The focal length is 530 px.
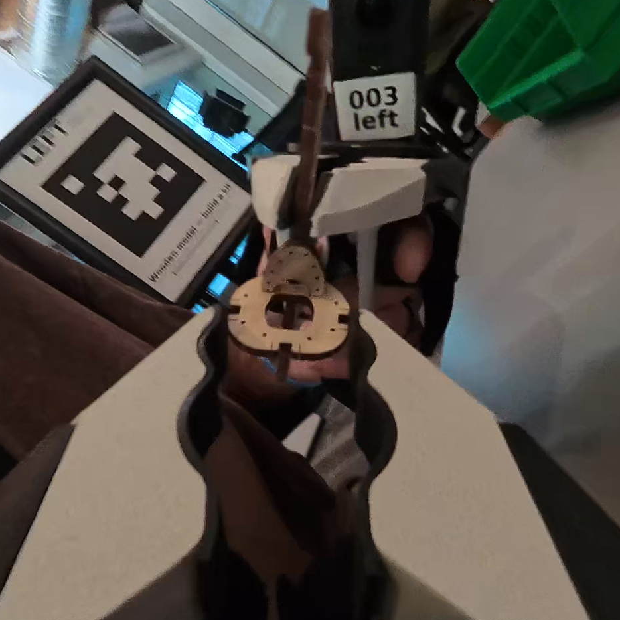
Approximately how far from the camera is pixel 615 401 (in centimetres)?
20.6

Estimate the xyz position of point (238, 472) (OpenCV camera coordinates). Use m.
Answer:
(-0.047, 0.109, 0.340)

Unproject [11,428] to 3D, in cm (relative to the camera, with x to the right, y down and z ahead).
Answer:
(-17.6, 7.2, 30.4)

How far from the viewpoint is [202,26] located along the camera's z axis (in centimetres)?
506.3

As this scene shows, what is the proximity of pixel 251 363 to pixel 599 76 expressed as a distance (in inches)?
12.24

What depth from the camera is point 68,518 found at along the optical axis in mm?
72

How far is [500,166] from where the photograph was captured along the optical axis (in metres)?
0.60

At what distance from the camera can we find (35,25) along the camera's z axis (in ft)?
11.57

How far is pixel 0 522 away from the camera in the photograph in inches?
2.81

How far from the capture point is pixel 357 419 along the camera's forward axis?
10.9 centimetres

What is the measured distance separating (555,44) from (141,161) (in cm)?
49.6

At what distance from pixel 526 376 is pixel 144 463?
0.770ft

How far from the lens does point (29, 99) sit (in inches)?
141.55

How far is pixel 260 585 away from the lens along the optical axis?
28.8 centimetres

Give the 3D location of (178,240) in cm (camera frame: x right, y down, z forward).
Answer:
(-17.3, -8.5, 71.5)
